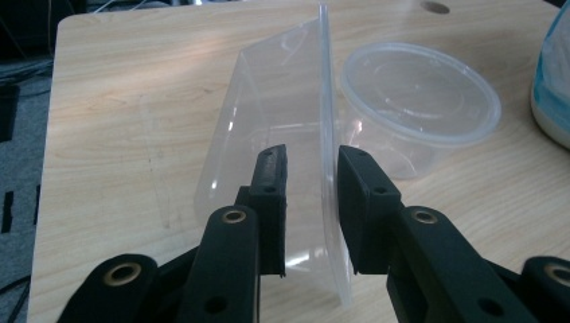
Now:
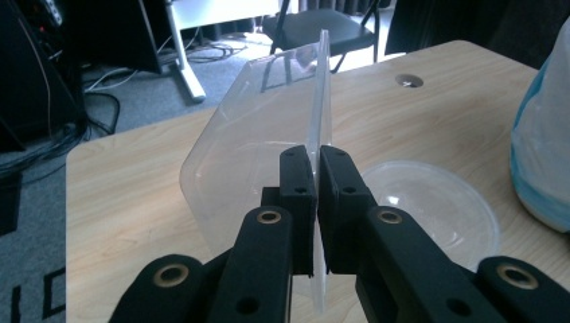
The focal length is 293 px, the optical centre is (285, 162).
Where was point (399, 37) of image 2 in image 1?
out of view
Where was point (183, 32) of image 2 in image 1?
out of view
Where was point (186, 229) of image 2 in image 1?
[179, 98]
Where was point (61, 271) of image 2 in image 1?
hidden
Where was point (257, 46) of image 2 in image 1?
out of view
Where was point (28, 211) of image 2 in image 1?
[24, 124]
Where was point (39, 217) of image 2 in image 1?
[35, 131]
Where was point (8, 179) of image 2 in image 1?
[4, 89]
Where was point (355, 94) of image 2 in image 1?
[375, 11]
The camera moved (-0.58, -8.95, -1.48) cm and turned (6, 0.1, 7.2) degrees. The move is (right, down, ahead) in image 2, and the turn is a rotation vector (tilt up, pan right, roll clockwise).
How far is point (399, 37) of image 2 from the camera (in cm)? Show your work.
In image 1: out of view, so can't triangulate
Estimated depth ≈ 150.7 cm
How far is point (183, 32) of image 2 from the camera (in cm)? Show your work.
In image 1: out of view, so can't triangulate
Estimated depth ≈ 193.6 cm
